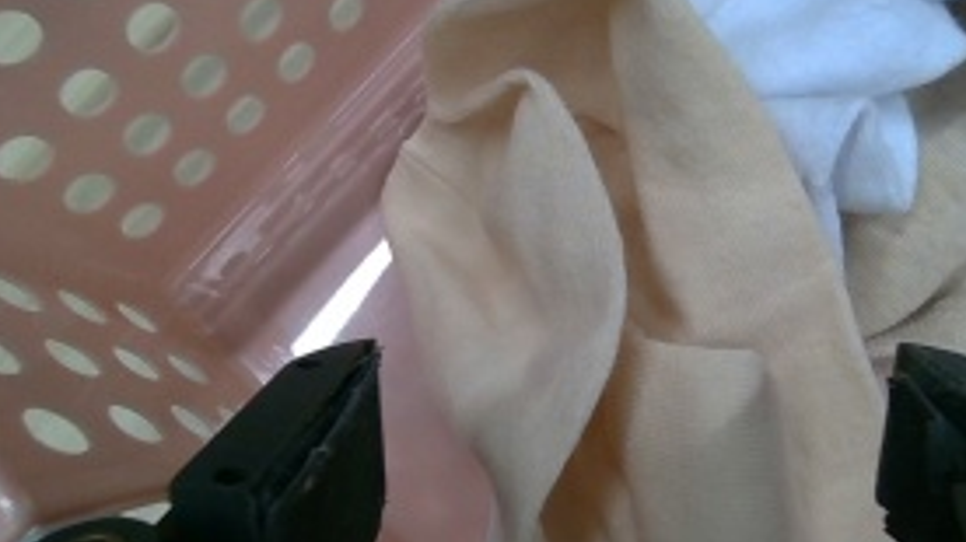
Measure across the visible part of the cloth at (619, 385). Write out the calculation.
Actual size ≈ 6.7 cm
Edge pixels: (471, 439), (846, 304)
Apparent size = √((846 - 471)² + (439 - 304)²) = 399 px
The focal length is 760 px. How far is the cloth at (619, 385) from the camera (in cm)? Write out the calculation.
Distance = focal length · actual size / apparent size = 760 · 6.7 / 399 = 12.8 cm
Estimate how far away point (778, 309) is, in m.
0.127
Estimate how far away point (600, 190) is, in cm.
11.9
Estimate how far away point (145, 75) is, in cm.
13.0
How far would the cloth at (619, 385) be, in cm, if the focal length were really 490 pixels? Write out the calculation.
Distance = focal length · actual size / apparent size = 490 · 6.7 / 399 = 8.2 cm
